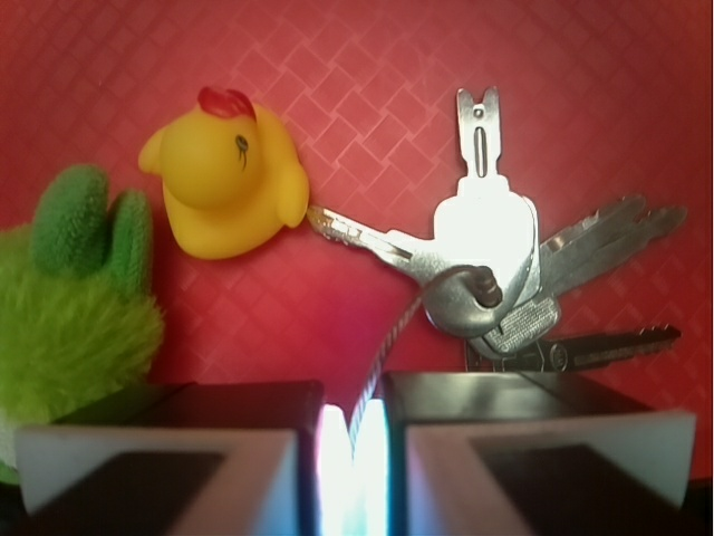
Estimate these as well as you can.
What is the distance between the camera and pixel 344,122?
approx. 3.4 in
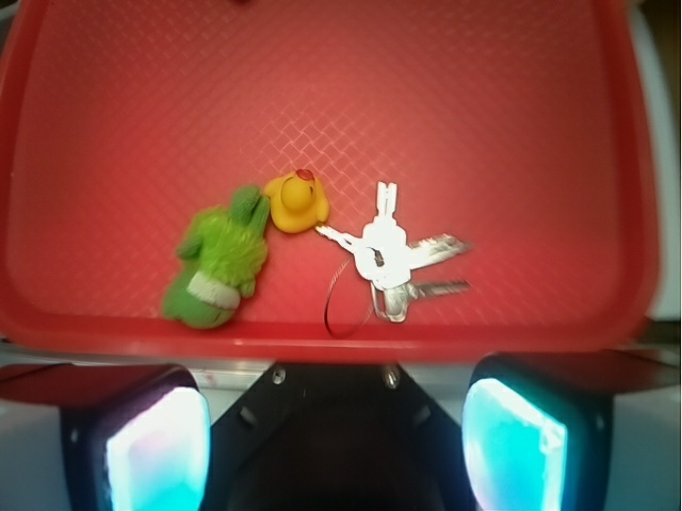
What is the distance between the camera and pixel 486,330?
approx. 7.6 in
